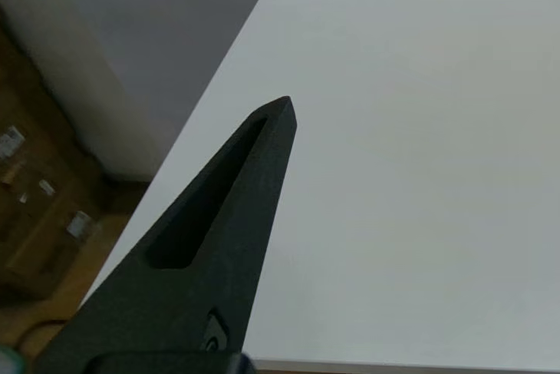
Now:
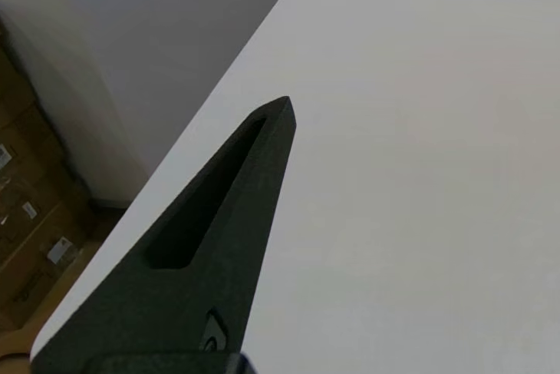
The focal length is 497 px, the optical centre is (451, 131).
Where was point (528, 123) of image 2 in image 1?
[520, 93]
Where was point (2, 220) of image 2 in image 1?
[21, 198]
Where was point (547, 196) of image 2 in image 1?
[539, 165]
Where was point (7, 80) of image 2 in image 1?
[11, 62]
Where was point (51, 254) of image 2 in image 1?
[71, 228]
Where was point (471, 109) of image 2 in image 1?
[465, 81]
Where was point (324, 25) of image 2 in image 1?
[319, 1]
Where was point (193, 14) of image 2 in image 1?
out of view
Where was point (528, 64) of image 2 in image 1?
[521, 33]
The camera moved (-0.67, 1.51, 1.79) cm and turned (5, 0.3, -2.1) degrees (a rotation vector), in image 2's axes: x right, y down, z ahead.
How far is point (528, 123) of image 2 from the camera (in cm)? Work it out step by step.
In image 1: (520, 93)
Lens distortion: small
Without the rotation = (520, 93) rotated by (-5, -0.3, 2.1) degrees = (518, 139)
Shift in y = 139 - 123 = 16 px
Pixels from centre = 139 - 131 = 8 px
Depth = (focal length · move down - pixels from centre · move ahead) / shift = (497 · 1.51 - 8 · 1.79) / 16 = (750.47 - 14.32) / 16 = 736.15 / 16 = 46.0 cm
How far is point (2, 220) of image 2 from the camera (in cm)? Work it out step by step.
In image 1: (21, 198)
Lens distortion: too large to triangulate
Depth ≈ 93.7 cm
